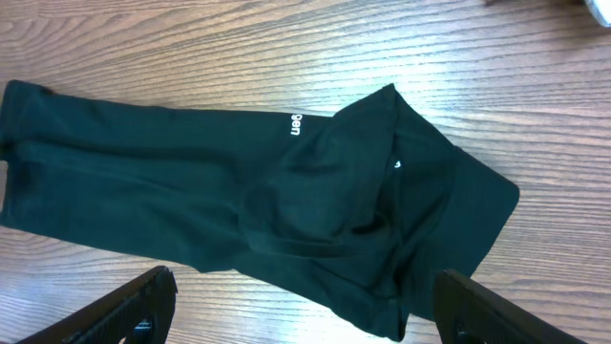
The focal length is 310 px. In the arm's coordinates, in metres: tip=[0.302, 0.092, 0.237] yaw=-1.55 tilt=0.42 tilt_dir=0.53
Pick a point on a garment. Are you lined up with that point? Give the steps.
Garment: at (338, 204)
Spot straight below the gripper: (350, 194)
Gap right in the picture: about -0.011 m
Gap up in the picture: about -0.011 m
Picture right, in the arm's axes = (cos(yaw), sin(yaw)) = (cos(-1.55), sin(-1.55)) = (0.021, -1.000)
Picture up, in the arm's axes = (-sin(yaw), cos(yaw)) = (1.000, 0.021)
Move = gap right * picture right + gap up * picture up = -0.011 * (0.021, -1.000) + (-0.011) * (1.000, 0.021) = (-0.011, 0.011) m
New position = tip + move = (0.302, 0.092) + (-0.011, 0.011) = (0.291, 0.103) m
Length of the move = sqrt((-0.011)^2 + 0.011^2) = 0.016 m
Lined up (within 0.02 m)? 0.016 < 0.02, so yes
